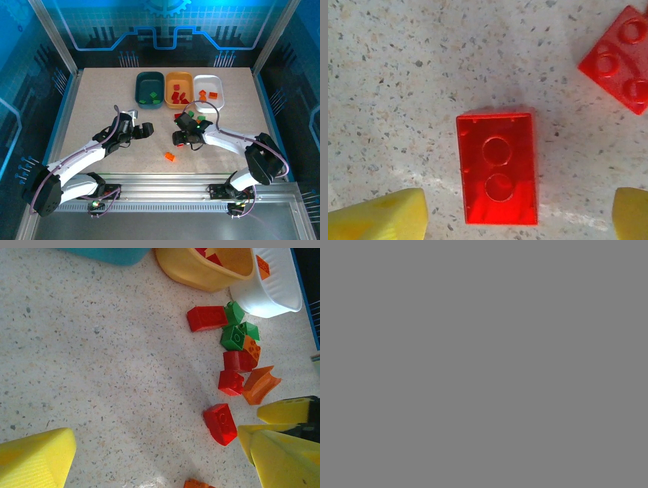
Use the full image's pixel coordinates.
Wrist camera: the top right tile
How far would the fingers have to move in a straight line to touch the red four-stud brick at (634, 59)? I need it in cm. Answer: 6.7 centimetres in a straight line.
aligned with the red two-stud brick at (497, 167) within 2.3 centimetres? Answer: Yes.
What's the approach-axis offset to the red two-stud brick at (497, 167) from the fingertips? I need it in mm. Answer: About 27 millimetres, forward only.
